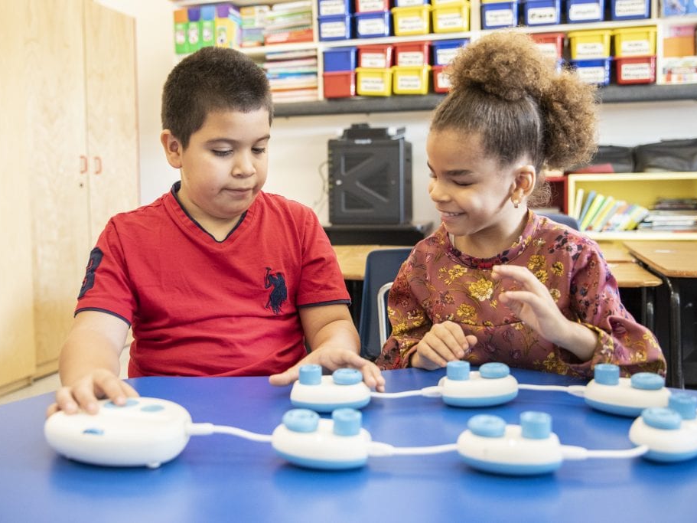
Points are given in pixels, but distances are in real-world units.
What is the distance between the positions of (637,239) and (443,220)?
3.05m

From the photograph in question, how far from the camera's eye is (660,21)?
4.02m

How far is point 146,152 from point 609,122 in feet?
10.2

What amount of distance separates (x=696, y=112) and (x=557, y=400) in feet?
12.8

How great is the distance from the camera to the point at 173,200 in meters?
1.44

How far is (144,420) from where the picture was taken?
2.40 ft

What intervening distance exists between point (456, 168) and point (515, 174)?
113 mm

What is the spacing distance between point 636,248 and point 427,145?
224 cm

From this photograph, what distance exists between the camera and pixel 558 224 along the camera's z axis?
52.5 inches

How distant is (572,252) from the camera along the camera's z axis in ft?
4.12

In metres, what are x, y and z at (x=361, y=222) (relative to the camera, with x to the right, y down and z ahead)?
(0.08, -0.23, 4.25)

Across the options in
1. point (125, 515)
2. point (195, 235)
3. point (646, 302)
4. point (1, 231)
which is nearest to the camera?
point (125, 515)

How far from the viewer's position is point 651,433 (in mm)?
703

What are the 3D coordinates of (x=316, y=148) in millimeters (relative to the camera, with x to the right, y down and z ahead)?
(-211, -746, 4852)

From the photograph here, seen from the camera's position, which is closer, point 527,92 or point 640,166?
point 527,92

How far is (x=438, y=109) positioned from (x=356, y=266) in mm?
1385

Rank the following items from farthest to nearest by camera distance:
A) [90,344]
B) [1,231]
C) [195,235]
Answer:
[1,231], [195,235], [90,344]

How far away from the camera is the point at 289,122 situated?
4856 millimetres

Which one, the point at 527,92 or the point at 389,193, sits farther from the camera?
the point at 389,193

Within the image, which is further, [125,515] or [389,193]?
[389,193]

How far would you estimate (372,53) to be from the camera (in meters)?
4.38

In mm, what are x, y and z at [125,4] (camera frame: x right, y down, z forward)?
(-1514, -1743, 5017)

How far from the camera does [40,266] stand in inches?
152
